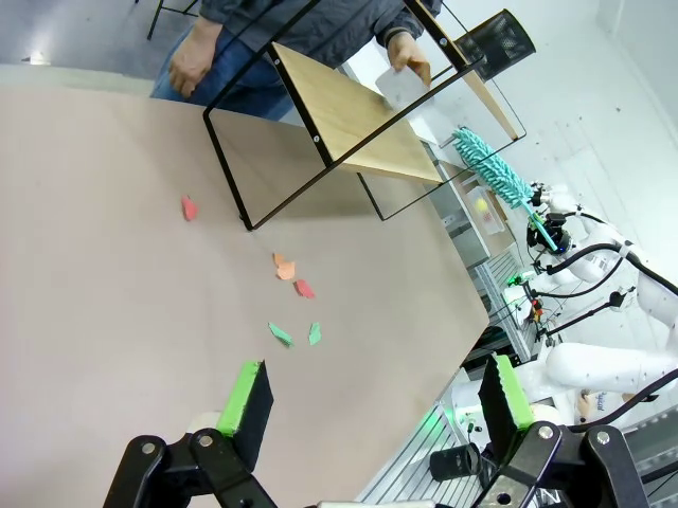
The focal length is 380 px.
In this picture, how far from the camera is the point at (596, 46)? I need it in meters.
That's 2.73 m.
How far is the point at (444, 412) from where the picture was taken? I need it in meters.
Around 0.93 m.
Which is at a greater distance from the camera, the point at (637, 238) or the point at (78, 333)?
The point at (637, 238) sits farther back.
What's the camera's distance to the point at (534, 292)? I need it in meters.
I'd say 1.96 m.
